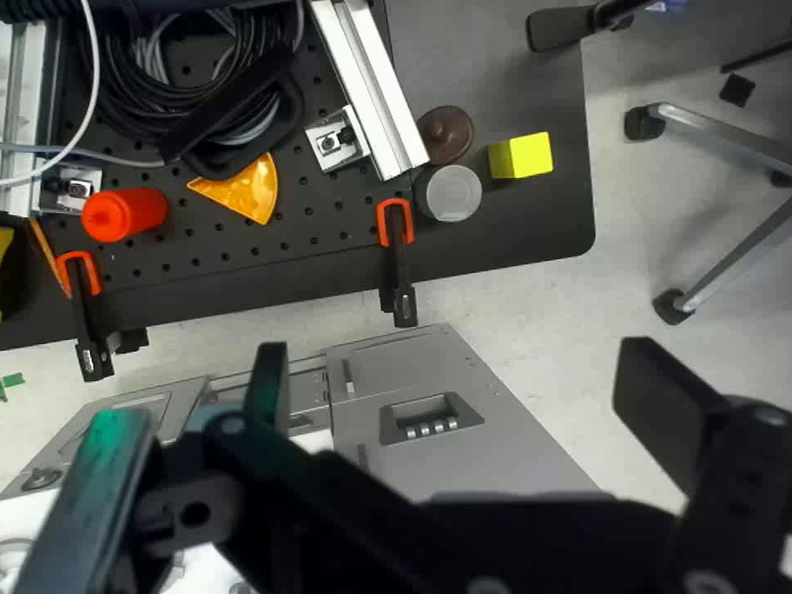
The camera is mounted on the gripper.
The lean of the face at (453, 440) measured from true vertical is 3 deg.
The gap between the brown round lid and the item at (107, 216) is 21.3cm.
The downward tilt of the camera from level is 73 deg.
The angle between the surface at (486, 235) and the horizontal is 0 deg.
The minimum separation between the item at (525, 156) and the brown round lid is 1.8cm.
